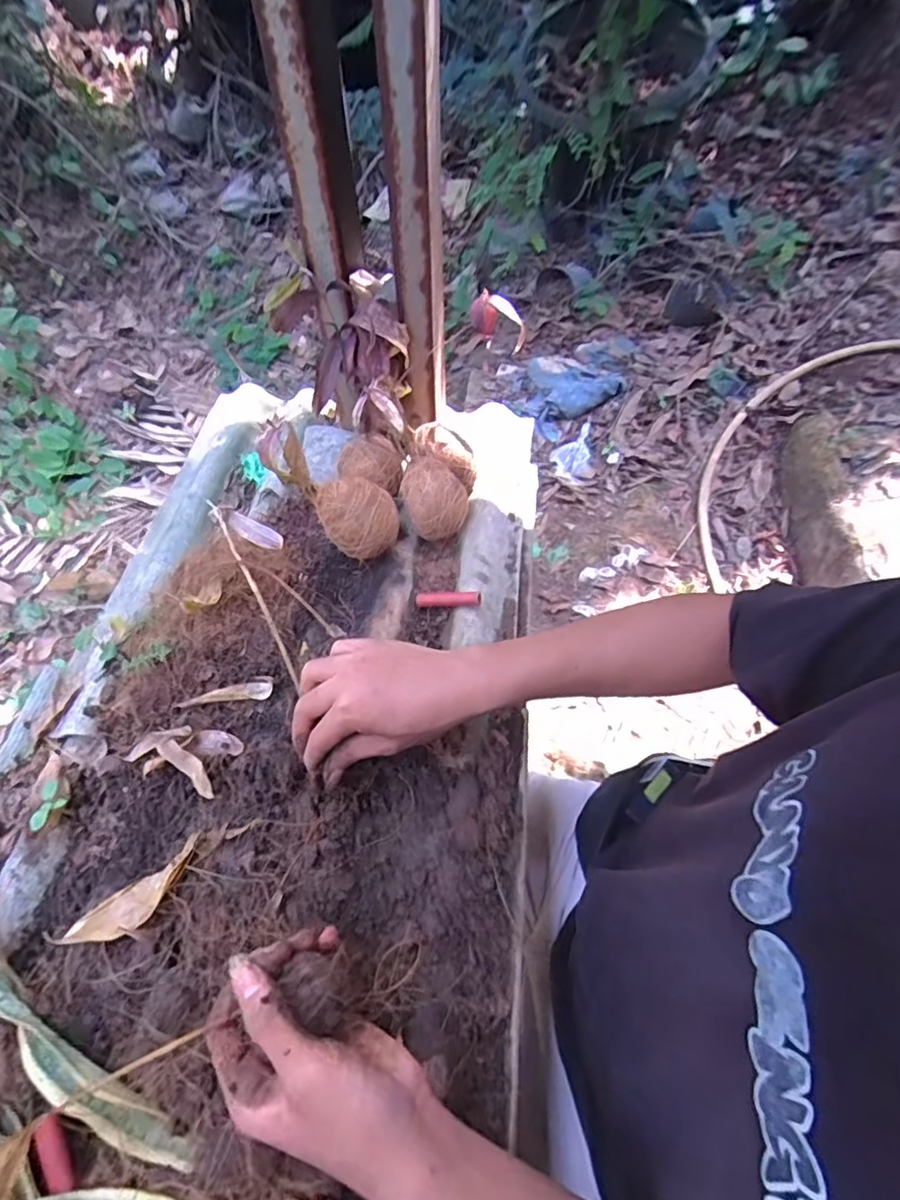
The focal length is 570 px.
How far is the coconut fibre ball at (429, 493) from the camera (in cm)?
53.7
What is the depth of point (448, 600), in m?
0.511
